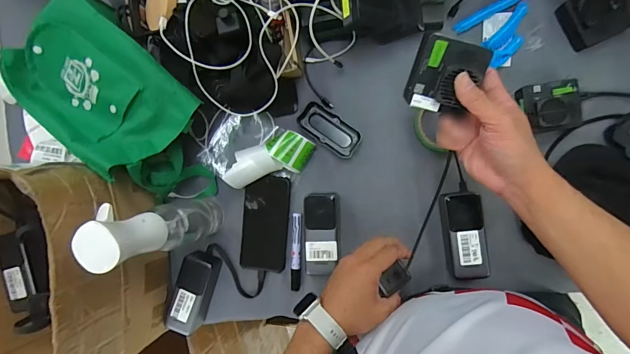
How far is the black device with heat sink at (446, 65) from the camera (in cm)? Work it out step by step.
Edges: (459, 40), (434, 112)
Actual span ~ 8.2 cm
Span in the image = sqrt((459 - 434)**2 + (112 - 40)**2) = 76 px
Focal length ~ 360 px
Distance = focal length * actual span / span in the image = 360 * 8.2 / 76 = 38.8 cm
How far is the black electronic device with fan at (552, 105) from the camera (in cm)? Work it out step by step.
Edges: (517, 103), (580, 94)
Actual span ~ 9.5 cm
Span in the image = sqrt((580 - 517)**2 + (103 - 94)**2) = 64 px
Distance = focal length * actual span / span in the image = 360 * 9.5 / 64 = 53.4 cm
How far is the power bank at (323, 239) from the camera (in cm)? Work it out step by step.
Edges: (321, 192), (321, 275)
Actual span ~ 13.6 cm
Span in the image = 275 - 192 = 83 px
Distance = focal length * actual span / span in the image = 360 * 13.6 / 83 = 59.0 cm
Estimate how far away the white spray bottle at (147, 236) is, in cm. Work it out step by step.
Edges: (71, 250), (214, 199)
Actual span ~ 21.4 cm
Span in the image = sqrt((214 - 71)**2 + (250 - 199)**2) = 152 px
Distance = focal length * actual span / span in the image = 360 * 21.4 / 152 = 50.7 cm
